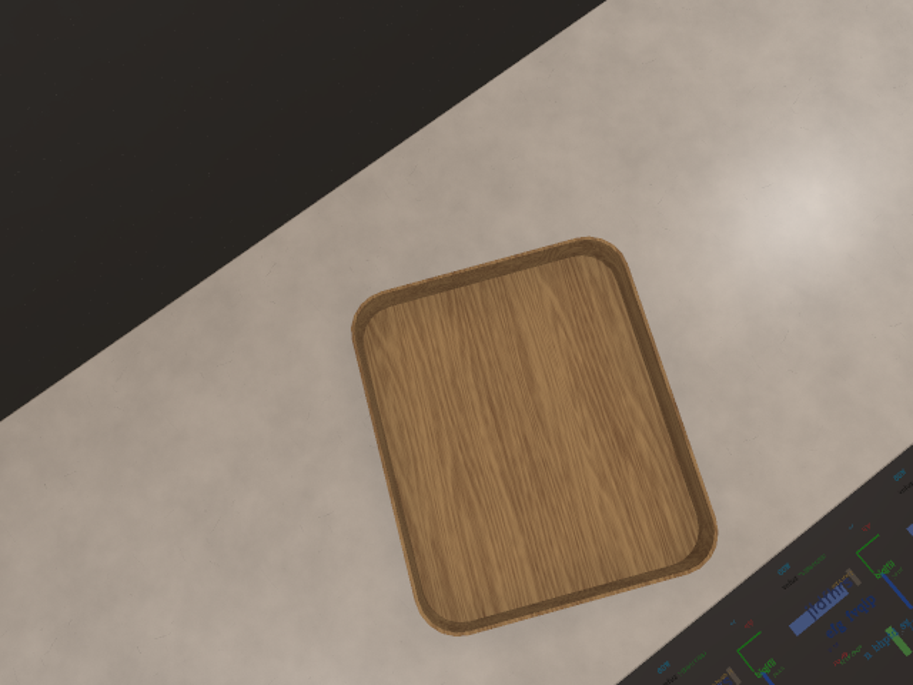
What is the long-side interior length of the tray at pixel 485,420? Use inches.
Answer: 12 inches
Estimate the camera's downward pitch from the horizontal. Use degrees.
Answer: 77°
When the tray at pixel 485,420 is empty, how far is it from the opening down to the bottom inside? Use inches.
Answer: 2 inches
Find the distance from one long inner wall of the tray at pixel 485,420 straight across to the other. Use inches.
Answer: 11 inches
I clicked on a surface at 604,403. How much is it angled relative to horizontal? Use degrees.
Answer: 0°
